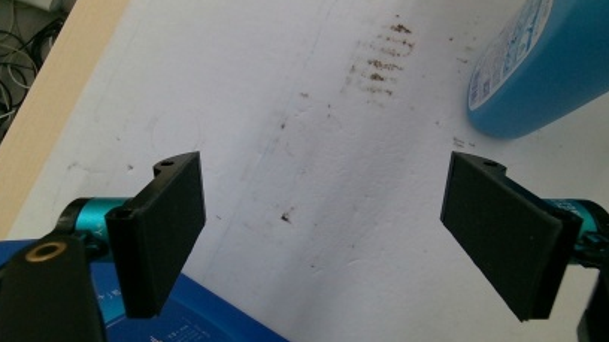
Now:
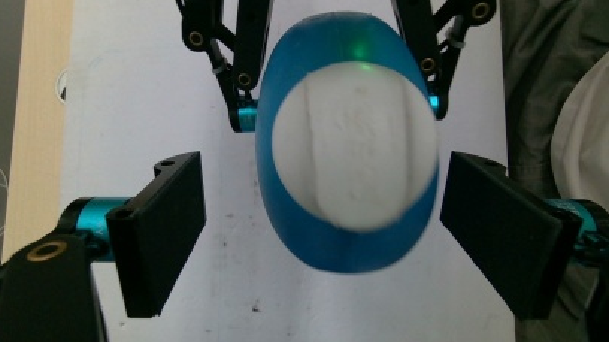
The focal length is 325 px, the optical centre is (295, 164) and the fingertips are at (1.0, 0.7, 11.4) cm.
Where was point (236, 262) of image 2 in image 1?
[287, 152]
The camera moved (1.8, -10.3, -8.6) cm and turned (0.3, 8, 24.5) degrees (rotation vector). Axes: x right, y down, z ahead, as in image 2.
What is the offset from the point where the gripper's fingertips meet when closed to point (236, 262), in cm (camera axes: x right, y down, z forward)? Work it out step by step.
Same point in image 1: (287, 152)
Lens distortion: small
With the camera's turn undone = (287, 152) rotated by (-0.3, -8, -24.5) degrees = (239, 168)
Shift in y = 168 − 262 = -94 px
Pixels from centre = 168 − 164 = 4 px
Depth = (focal length × move down − pixels from centre × move ahead) ÷ shift = (325 × (-10.3) − 4 × (-8.6)) ÷ (-94) = (-3347.5 − (-34.4)) ÷ (-94) = -3313.1 ÷ (-94) = 35.2 cm
Right of the camera = (x − centre x) × depth ÷ focal length = (236 − 295) × 35.2 ÷ 325 = -6.4 cm
Down from the camera = (y − centre y) × depth ÷ focal length = (262 − 164) × 35.2 ÷ 325 = 10.6 cm
From the fingertips = (right, down, depth) − fingertips = (-6.4, 10.6, 35.2) − (1.0, 0.7, 11.4) = (-7.4, 9.9, 23.8) cm
Between the fingers? no
